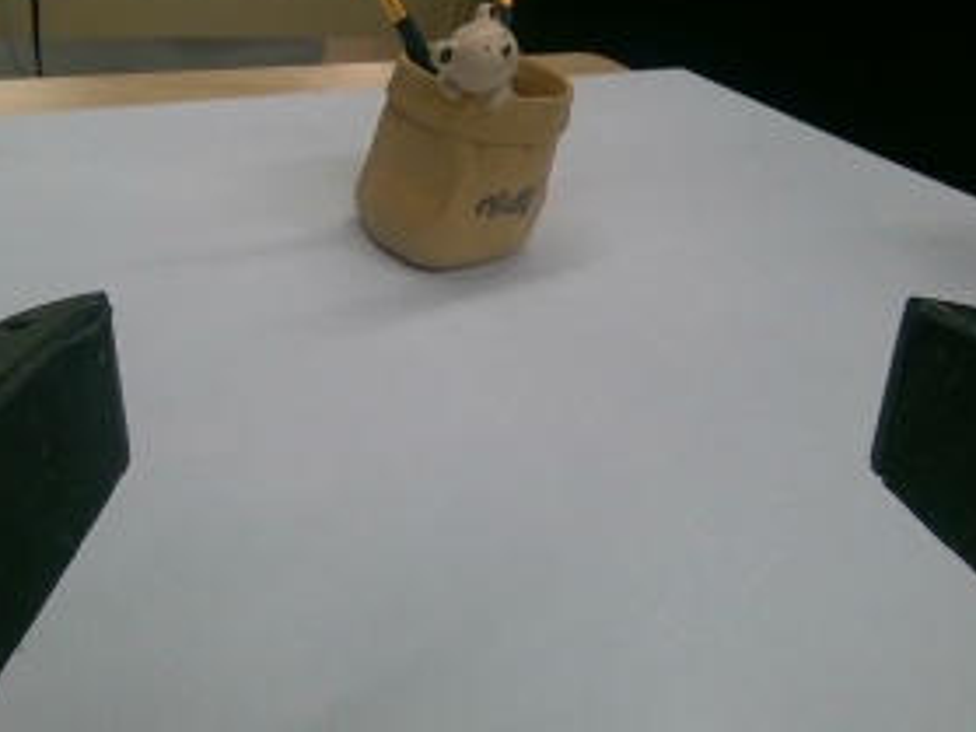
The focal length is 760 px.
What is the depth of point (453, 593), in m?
0.20
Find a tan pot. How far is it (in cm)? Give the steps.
Pixel: (453, 180)
Edges: (375, 134), (546, 184)
Size in pixels = √((546 − 375)² + (184 − 134)²) = 178 px
Real size ≈ 7.6 cm
Distance from the camera = focal length × real size ÷ size in pixels = 760 × 7.6 ÷ 178 = 32.4 cm
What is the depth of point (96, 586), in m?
0.18
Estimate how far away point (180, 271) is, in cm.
29.3
